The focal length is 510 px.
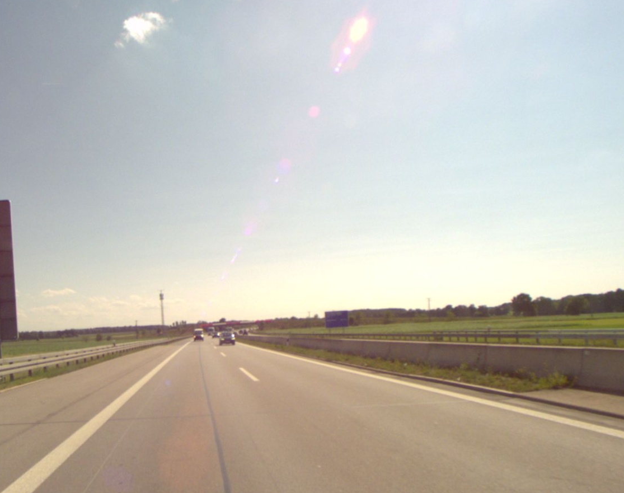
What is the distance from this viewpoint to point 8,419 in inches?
350

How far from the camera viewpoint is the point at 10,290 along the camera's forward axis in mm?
18196

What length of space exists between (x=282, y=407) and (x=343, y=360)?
1435cm

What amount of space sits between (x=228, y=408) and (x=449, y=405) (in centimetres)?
454

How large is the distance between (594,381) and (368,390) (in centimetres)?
461

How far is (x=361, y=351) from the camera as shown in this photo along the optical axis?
2544 cm

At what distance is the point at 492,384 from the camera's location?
43.2 feet

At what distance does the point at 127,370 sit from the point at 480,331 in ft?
94.3

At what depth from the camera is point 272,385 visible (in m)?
14.9

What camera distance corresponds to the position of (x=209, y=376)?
18.4 metres

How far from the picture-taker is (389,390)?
1344cm

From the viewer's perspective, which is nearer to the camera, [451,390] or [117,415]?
[117,415]

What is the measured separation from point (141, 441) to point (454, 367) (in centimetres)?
1167

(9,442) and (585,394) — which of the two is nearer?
(9,442)

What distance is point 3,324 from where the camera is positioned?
17883mm

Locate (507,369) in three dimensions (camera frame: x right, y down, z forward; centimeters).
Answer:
(479, 321, 1418)

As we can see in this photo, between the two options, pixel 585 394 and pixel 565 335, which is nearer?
pixel 585 394

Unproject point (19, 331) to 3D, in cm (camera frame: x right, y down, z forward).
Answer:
(-1155, 317, 1802)

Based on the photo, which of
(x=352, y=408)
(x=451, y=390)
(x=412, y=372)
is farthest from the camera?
(x=412, y=372)

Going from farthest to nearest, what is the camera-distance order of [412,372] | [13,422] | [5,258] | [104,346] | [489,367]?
[104,346] → [5,258] → [412,372] → [489,367] → [13,422]

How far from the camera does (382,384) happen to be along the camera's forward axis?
14834 mm

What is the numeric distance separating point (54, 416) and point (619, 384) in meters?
10.9

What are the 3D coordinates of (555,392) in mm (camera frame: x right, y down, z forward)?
(4780, 3053, 11439)
